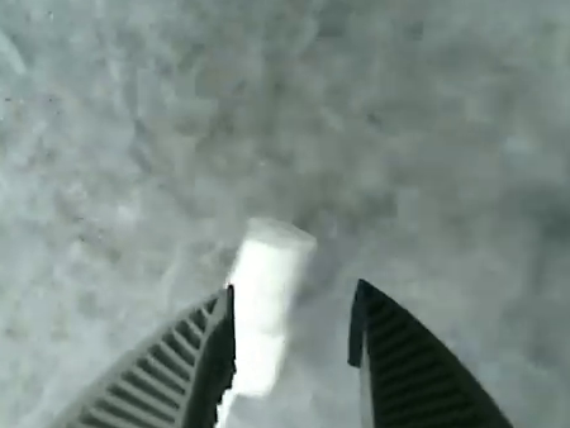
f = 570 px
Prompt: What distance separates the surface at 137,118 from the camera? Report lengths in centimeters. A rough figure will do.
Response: The camera is 16 cm from the surface at 137,118.

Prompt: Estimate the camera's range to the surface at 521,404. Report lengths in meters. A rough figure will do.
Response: Roughly 0.15 m.

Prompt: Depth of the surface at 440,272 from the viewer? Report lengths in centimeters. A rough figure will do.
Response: It's 15 cm away.

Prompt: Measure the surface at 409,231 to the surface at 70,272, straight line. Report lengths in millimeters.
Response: Roughly 101 mm in a straight line.

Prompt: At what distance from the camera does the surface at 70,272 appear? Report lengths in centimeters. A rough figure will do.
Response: About 17 cm.

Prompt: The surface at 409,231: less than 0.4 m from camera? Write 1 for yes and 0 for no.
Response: 1

